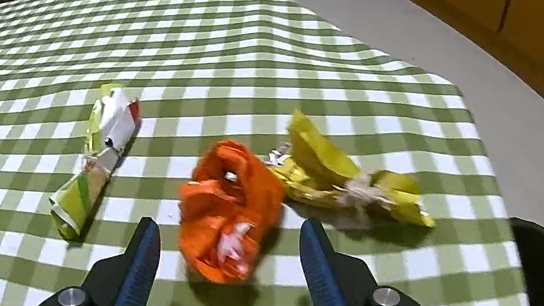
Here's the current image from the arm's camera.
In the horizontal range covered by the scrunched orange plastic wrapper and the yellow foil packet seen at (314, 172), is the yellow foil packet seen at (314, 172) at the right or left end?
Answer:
right
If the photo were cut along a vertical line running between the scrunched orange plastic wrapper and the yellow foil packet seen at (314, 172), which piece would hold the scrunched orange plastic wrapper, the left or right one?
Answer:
left
